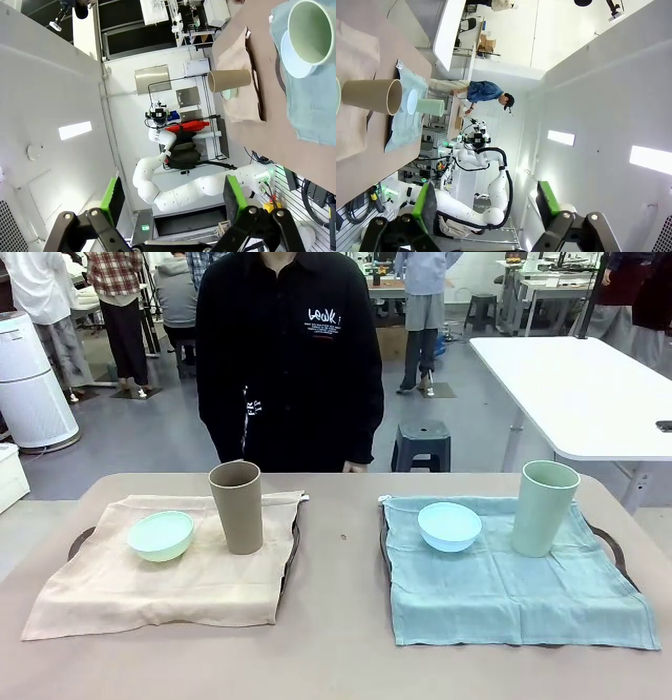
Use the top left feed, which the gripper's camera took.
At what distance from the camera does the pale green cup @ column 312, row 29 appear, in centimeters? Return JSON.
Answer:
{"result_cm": 19.8}
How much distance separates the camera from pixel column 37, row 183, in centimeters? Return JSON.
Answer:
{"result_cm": 151.4}
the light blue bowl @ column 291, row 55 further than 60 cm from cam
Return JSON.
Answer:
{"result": false}
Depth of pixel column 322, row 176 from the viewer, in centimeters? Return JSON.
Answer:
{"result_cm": 36.4}
